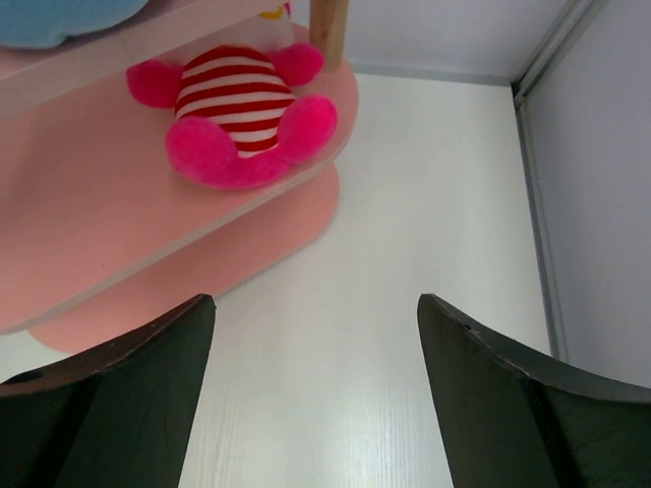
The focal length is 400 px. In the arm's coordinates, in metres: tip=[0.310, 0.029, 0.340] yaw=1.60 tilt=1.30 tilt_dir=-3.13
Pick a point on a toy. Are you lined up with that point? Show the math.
Toy: at (242, 129)
Going straight down, the gripper lands at: (303, 383)
Offset right in the picture ≈ -0.047 m
Offset up in the picture ≈ 0.135 m
Picture right, in the arm's axes = (cos(yaw), sin(yaw)) = (cos(1.60), sin(1.60)) = (-0.029, 1.000)
Picture up, in the arm's axes = (-sin(yaw), cos(yaw)) = (-1.000, -0.029)
Move = offset right × picture right + offset up × picture up = -0.047 × (-0.029, 1.000) + 0.135 × (-1.000, -0.029) = (-0.134, -0.051) m
New position = tip + move = (0.310, 0.029) + (-0.134, -0.051) = (0.176, -0.022) m
Length of the move = √((-0.134)² + (-0.051)²) = 0.143 m
Lined up (within 0.02 m)? 0.143 ≥ 0.02, so no
